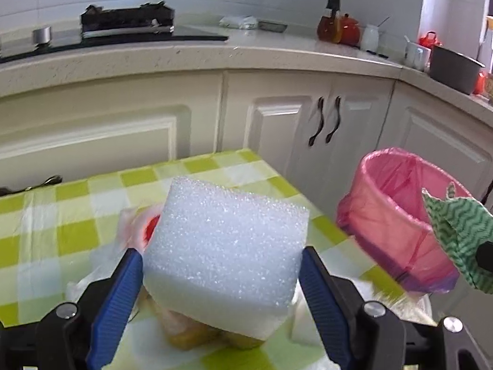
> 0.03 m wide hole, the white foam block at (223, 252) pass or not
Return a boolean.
false
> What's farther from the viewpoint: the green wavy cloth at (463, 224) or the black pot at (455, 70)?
black pot
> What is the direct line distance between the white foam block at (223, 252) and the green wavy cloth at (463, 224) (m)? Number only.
0.169
